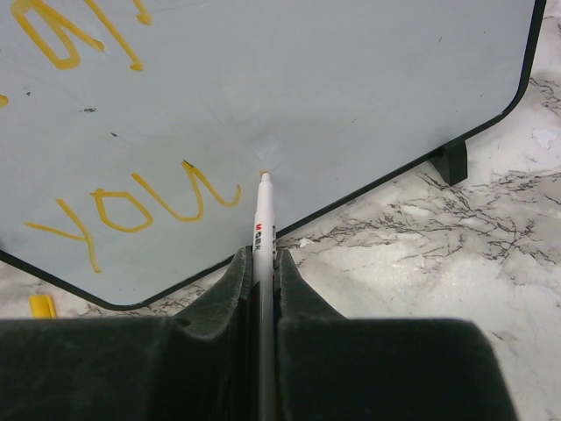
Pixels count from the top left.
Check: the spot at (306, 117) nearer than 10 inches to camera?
Yes
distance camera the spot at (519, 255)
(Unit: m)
Roughly 0.21 metres
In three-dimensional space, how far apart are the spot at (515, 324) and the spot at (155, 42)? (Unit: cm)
Roughly 24 centimetres
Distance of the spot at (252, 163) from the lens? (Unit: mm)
Roughly 179 millimetres
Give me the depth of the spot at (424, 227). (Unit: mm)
Roughly 230 millimetres
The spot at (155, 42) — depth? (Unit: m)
Roughly 0.13 metres
